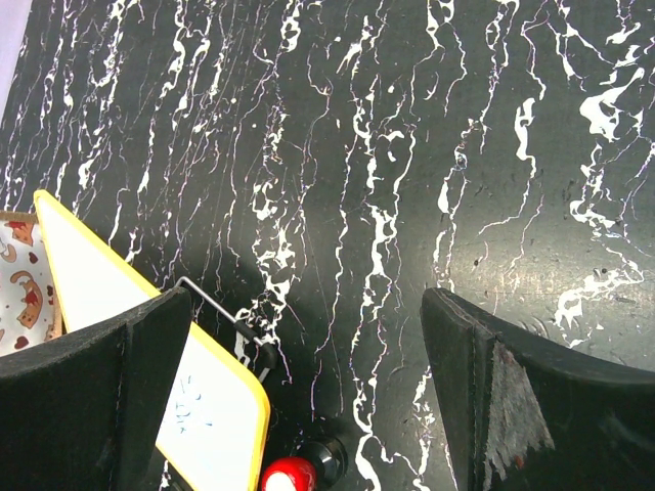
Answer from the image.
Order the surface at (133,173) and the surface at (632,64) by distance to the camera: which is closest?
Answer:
surface at (632,64)
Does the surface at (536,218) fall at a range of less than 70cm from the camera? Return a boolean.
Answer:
True
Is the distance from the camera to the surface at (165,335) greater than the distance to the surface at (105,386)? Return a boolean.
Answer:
True
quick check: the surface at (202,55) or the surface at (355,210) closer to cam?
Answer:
surface at (355,210)
